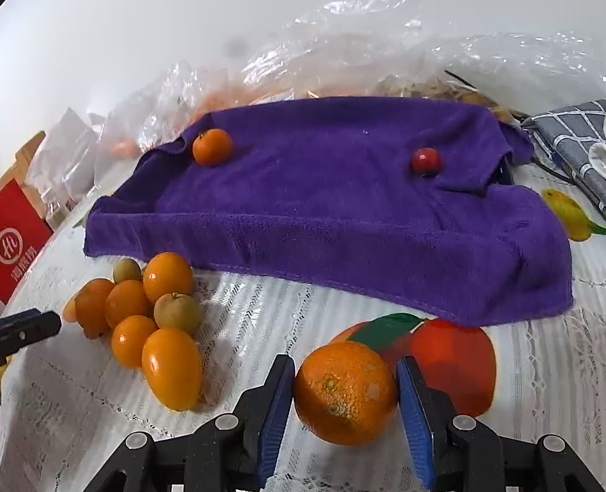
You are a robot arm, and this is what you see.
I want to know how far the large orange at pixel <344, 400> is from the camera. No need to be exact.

Approximately 9 cm

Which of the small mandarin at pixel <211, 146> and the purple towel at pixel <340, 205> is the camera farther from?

The small mandarin

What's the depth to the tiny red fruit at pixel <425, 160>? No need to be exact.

Approximately 21 cm

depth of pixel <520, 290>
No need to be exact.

Approximately 12 cm

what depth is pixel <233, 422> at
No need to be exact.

Approximately 7 cm

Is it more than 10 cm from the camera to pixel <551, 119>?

Yep

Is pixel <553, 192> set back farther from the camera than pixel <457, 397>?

Yep

